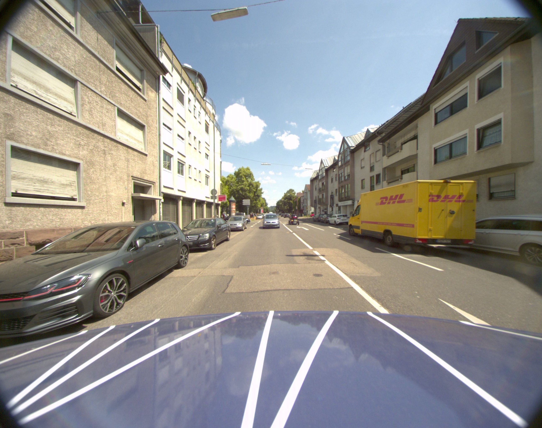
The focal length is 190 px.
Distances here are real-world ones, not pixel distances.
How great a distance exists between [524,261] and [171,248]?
10.6 metres

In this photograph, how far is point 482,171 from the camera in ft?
33.9

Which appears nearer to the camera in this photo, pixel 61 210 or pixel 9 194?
pixel 9 194

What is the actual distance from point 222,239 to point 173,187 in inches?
248

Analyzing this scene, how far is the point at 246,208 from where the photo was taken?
203 feet

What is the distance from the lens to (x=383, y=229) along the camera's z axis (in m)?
8.83

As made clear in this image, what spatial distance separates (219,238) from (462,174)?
14.7m

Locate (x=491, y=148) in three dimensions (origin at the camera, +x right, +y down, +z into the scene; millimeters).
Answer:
(11333, -3485, 9851)

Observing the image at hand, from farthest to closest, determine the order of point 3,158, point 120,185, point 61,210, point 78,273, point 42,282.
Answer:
point 120,185, point 61,210, point 3,158, point 78,273, point 42,282

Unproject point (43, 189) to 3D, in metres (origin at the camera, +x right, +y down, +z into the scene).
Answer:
(-7.12, -0.83, 5.92)

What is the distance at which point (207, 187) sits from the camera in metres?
19.6

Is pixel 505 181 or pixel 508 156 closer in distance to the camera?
pixel 508 156

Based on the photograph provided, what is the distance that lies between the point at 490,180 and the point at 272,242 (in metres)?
12.5

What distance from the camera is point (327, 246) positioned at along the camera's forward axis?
9.22m

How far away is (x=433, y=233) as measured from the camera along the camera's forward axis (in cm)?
676

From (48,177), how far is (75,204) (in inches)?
43.1

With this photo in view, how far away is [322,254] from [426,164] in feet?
46.2

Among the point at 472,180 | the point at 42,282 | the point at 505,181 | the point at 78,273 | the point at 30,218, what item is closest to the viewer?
the point at 42,282

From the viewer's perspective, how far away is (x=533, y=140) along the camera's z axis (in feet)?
28.3

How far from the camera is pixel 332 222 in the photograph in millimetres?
25856

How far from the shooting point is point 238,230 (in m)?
17.0

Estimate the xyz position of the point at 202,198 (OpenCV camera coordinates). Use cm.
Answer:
(-665, -172, 1815)

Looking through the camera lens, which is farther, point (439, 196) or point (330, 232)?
point (330, 232)
